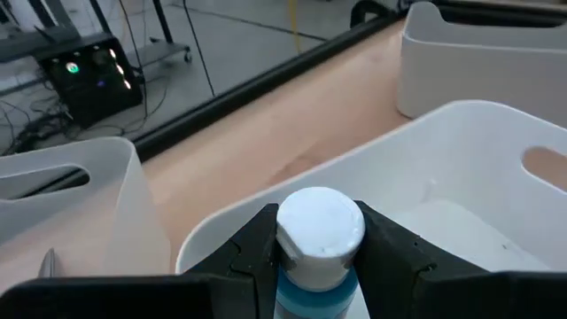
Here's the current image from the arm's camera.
how far away is the point at (205, 234) from the point at (412, 55)
A) 43.0 cm B) 13.5 cm C) 24.1 cm
Answer: C
So how far away from us is the point at (23, 237) in this picture?
A) 12.1 cm B) 6.5 cm C) 22.5 cm D) 3.5 cm
Answer: C
Which is closest to the camera between the point at (410, 239) and the point at (205, 234)?
A) the point at (205, 234) B) the point at (410, 239)
Answer: B
Find the depth of the point at (48, 228).
A) 23.0 cm B) 10.8 cm C) 5.1 cm
Answer: A
